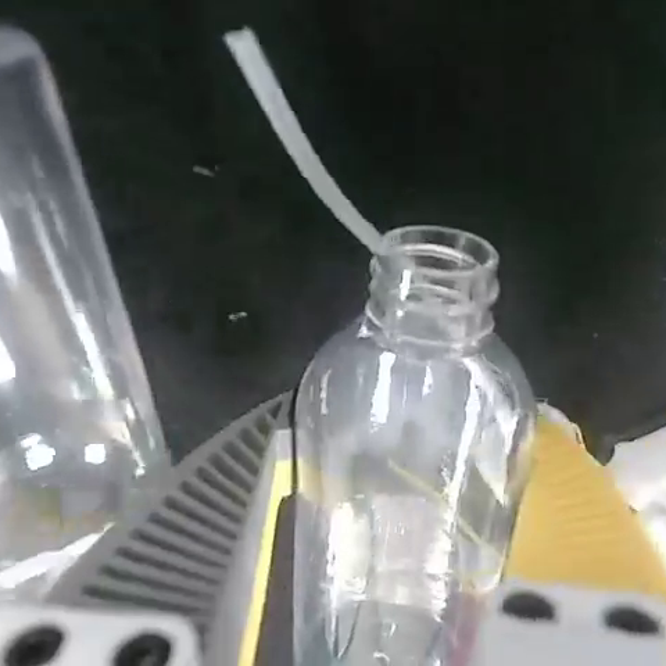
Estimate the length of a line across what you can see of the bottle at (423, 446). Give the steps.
Actual size ≈ 4.1 cm
Opposite edges: (296, 446), (526, 446)
Apparent size = 526 − 296 = 230 px
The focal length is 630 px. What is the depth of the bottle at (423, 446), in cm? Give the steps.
Depth = focal length × actual size ÷ apparent size = 630 × 4.1 ÷ 230 = 11.2 cm
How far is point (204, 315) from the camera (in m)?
0.130
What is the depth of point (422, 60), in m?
0.110
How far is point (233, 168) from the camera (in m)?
0.114
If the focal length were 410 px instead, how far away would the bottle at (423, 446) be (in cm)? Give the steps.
Depth = focal length × actual size ÷ apparent size = 410 × 4.1 ÷ 230 = 7.3 cm
